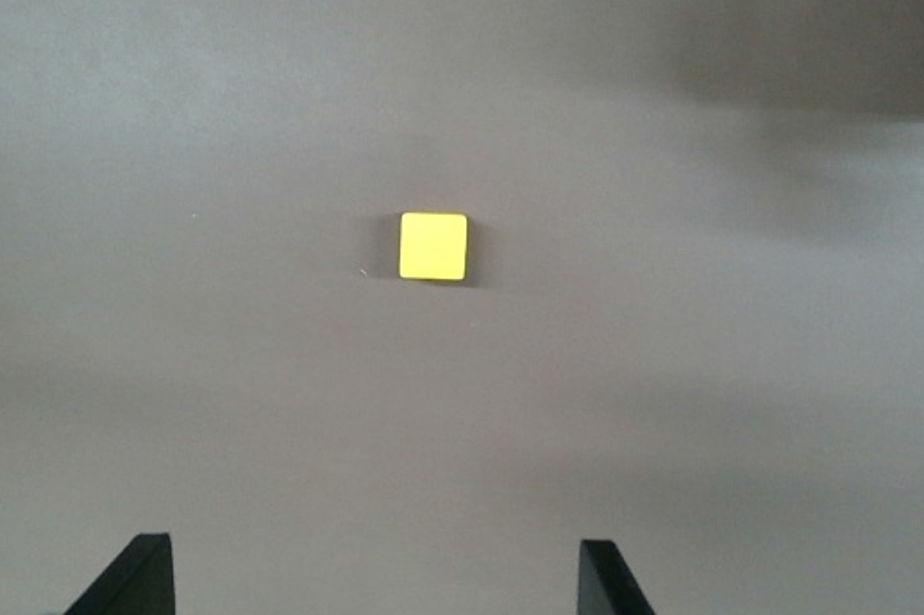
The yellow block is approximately 5 cm in width.
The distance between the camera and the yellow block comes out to 54 cm.
